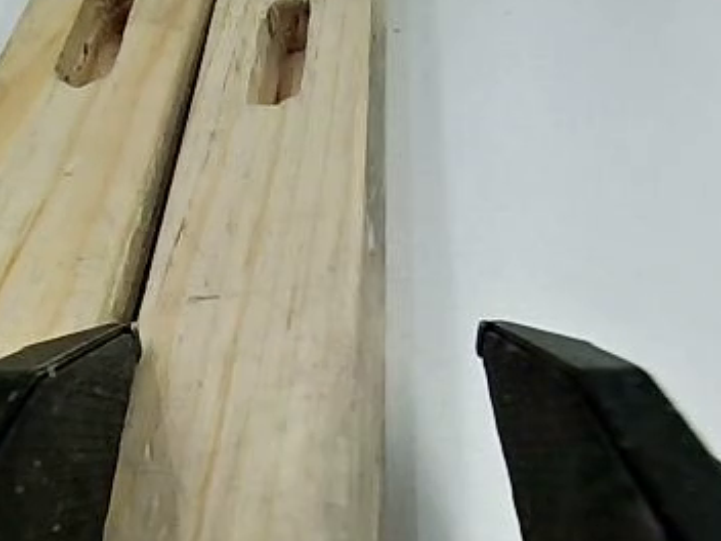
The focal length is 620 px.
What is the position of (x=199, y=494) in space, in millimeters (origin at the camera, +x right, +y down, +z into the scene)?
(-22, 30, 81)

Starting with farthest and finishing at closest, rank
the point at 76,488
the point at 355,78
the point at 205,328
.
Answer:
the point at 355,78, the point at 205,328, the point at 76,488

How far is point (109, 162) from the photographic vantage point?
0.118 metres

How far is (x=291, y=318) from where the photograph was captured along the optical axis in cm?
9.7

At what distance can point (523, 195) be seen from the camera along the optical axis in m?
0.147

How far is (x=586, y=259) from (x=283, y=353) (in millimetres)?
77

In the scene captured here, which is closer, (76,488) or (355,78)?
(76,488)

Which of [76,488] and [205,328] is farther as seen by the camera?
[205,328]

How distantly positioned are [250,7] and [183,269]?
7.6cm

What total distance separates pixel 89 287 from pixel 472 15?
0.133 meters

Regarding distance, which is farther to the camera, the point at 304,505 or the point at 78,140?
the point at 78,140

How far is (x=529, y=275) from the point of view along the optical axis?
0.135 meters

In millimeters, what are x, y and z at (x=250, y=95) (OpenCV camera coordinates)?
(-23, -37, 133)

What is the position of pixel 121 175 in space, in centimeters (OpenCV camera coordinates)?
(-4.5, -1.8, 11.6)

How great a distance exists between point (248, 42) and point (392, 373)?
8.1 centimetres

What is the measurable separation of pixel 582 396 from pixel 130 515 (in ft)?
0.198

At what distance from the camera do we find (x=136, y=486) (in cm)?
8.4

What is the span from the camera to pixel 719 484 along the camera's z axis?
0.195ft

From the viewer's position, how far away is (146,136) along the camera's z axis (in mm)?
122

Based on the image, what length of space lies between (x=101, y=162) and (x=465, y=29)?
0.358ft

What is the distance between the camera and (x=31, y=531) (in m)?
0.063

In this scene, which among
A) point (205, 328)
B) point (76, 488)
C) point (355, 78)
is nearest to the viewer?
point (76, 488)

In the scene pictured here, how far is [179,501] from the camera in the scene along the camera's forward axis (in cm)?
8.1
